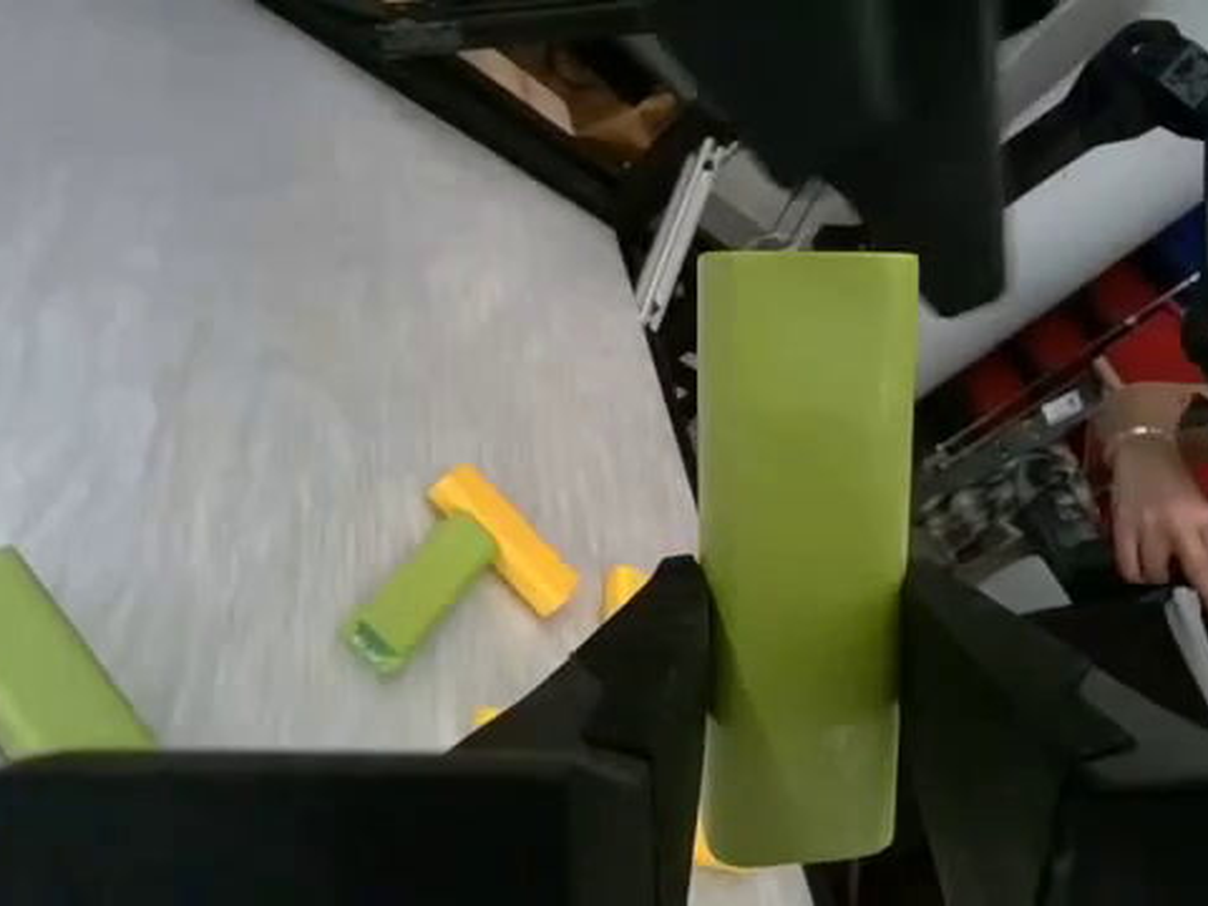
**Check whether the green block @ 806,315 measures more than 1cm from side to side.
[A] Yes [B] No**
[A]

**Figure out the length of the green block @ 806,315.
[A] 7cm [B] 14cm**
[A]

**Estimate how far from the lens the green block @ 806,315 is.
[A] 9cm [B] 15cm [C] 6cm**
[A]

